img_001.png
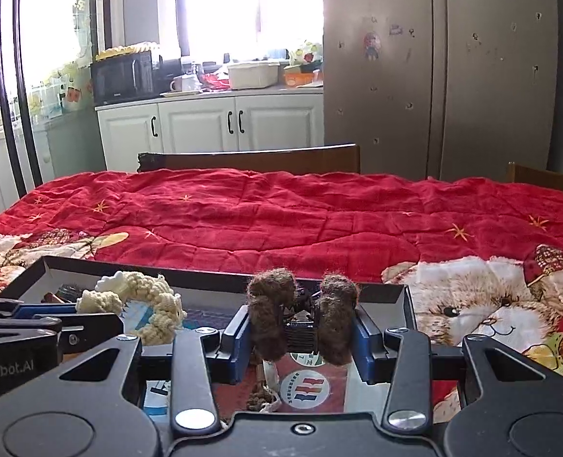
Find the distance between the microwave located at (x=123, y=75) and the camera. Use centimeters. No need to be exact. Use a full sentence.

In this image, the depth of the microwave located at (x=123, y=75) is roughly 174 centimeters.

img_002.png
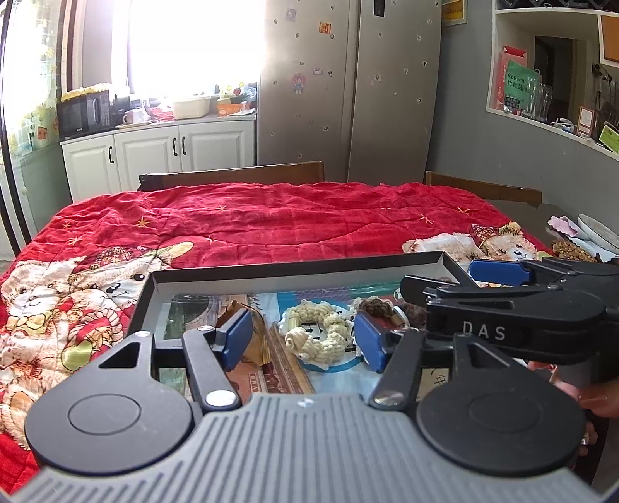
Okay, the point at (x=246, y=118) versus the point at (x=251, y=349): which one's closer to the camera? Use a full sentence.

Checking the point at (x=246, y=118) against the point at (x=251, y=349), the one with less depth is the point at (x=251, y=349).

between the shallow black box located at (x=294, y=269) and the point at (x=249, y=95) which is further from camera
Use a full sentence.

Checking the shallow black box located at (x=294, y=269) against the point at (x=249, y=95), the farther from the camera turns out to be the point at (x=249, y=95).

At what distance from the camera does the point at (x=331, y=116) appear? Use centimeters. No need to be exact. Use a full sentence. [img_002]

The distance between the lens and the point at (x=331, y=116) is 125 centimeters.

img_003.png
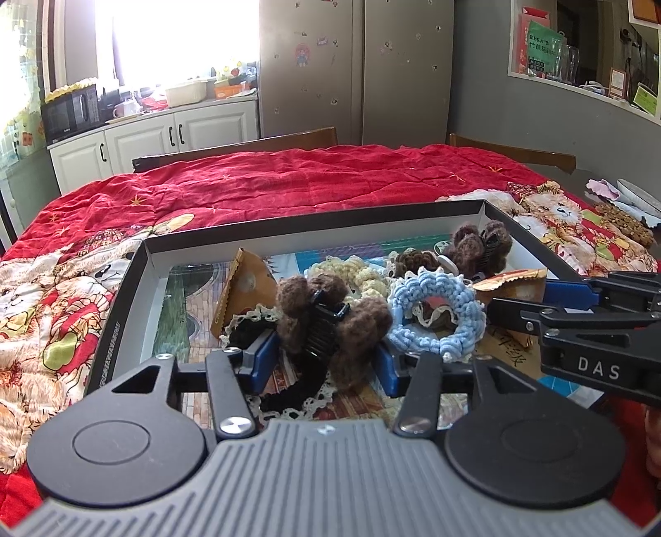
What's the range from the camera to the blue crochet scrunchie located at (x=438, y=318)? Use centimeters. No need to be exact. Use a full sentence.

As far as I can tell, the blue crochet scrunchie located at (x=438, y=318) is 18 centimeters from the camera.

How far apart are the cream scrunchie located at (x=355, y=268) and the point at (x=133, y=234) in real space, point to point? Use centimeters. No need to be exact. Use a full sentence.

The direct distance between the cream scrunchie located at (x=355, y=268) and the point at (x=133, y=234) works out to 25 centimeters.

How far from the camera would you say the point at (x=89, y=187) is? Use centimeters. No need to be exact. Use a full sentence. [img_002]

The picture puts the point at (x=89, y=187) at a depth of 149 centimeters.

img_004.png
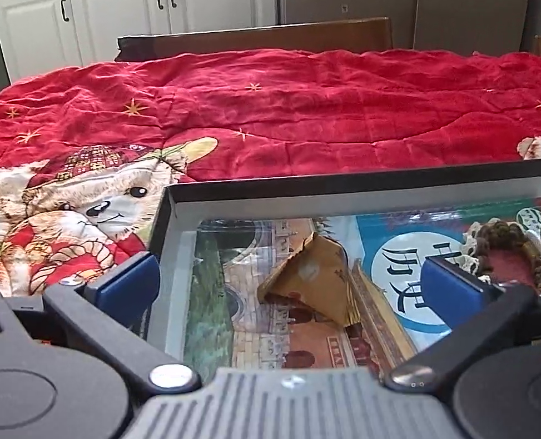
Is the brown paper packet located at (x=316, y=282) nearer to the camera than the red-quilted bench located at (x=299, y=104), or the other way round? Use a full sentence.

Checking the red-quilted bench located at (x=299, y=104) against the brown paper packet located at (x=316, y=282), the one with less depth is the brown paper packet.

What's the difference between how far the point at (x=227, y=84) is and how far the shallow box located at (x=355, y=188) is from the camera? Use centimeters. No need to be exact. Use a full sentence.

With the shallow box located at (x=355, y=188) set to zero depth, the point at (x=227, y=84) sits at 17 centimeters.

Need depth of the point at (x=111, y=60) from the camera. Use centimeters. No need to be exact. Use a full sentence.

The point at (x=111, y=60) is at a depth of 162 centimeters.

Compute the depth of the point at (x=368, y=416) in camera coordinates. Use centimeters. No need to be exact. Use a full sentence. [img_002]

The distance between the lens and the point at (x=368, y=416) is 5 centimeters.

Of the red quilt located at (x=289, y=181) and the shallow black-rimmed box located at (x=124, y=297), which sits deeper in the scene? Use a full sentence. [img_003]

Comparing the shallow black-rimmed box located at (x=124, y=297) and the red quilt located at (x=289, y=181), the more distant object is the red quilt.

